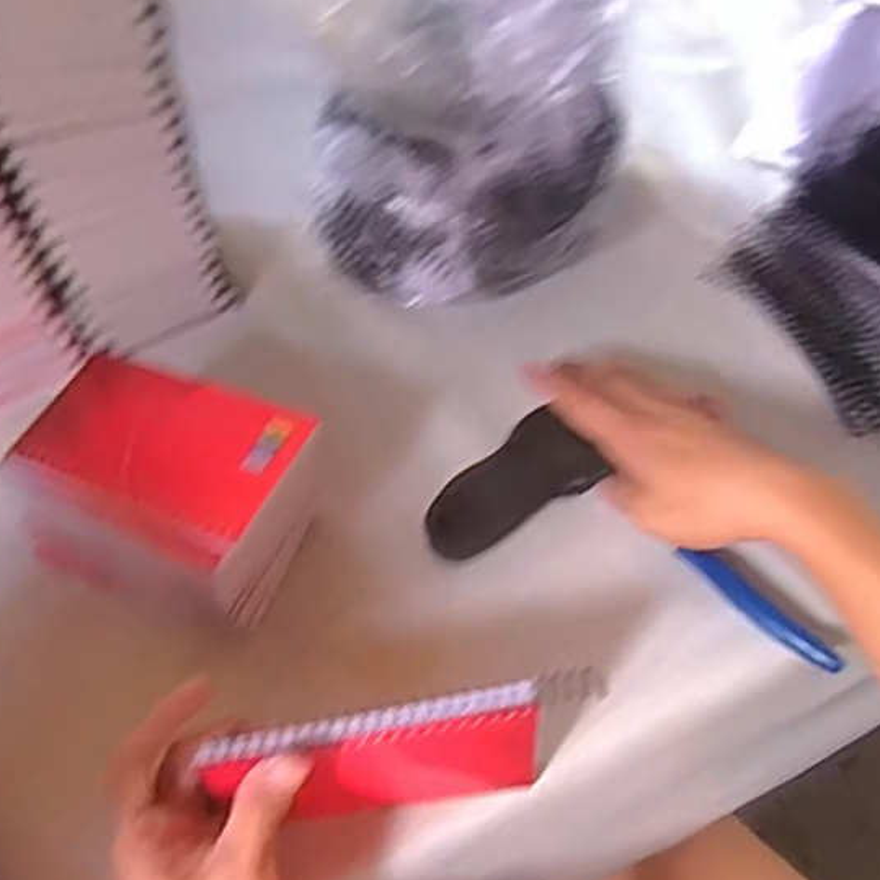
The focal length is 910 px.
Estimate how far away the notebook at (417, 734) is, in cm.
36.3
